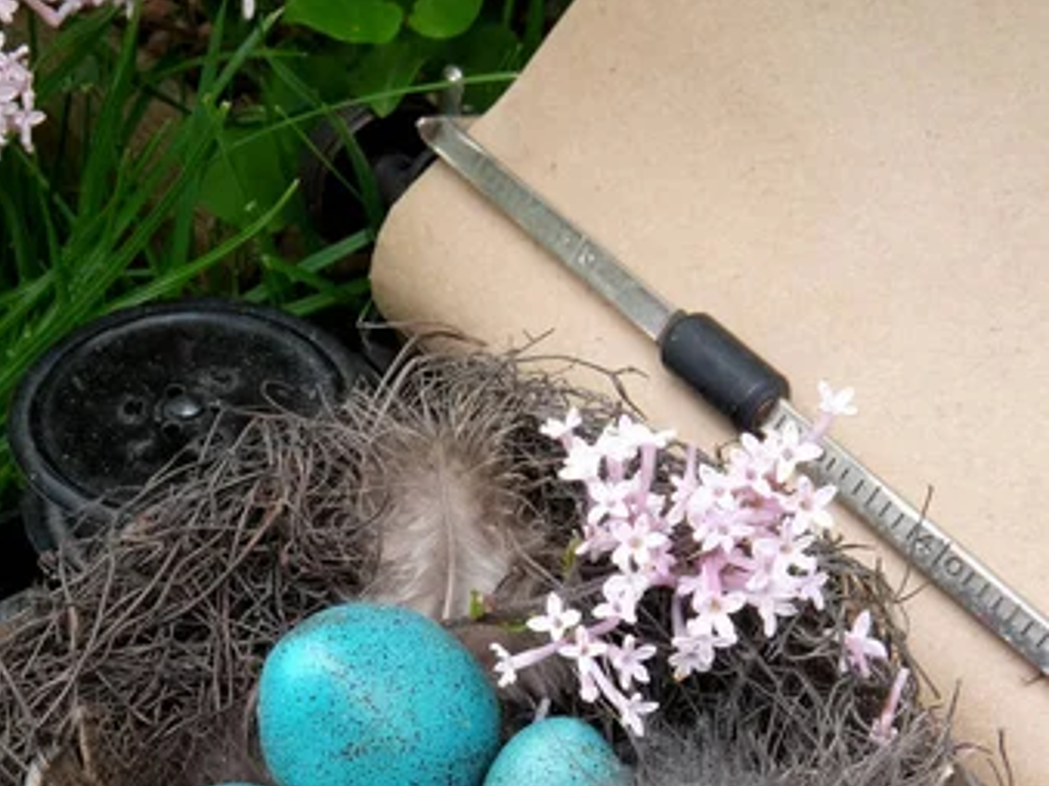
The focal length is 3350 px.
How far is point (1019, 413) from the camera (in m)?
0.413
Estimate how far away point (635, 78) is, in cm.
45.5
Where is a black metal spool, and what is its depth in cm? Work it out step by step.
Location: (159, 397)
Edges: (17, 459), (320, 329)
Apparent size = sqrt((320 - 17)**2 + (459 - 329)**2) = 330 px
Physical size ~ 4.6 cm
Depth = focal length * physical size / apparent size = 3350 * 4.6 / 330 = 46.7 cm
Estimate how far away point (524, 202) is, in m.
0.456
